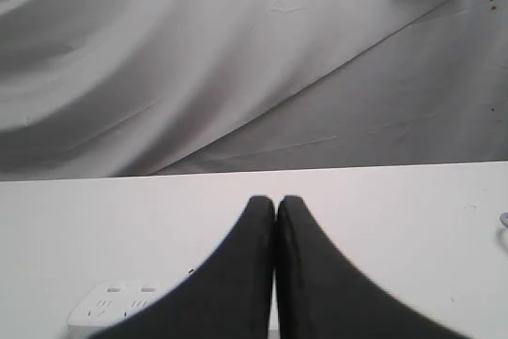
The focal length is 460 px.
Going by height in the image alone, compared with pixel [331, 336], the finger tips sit higher.
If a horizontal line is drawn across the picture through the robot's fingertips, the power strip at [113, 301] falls below it.
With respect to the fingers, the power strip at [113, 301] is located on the left.
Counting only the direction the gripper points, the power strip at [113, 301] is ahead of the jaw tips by 11 in.
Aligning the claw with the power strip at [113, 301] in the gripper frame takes 6 in to the left and 10 in down.
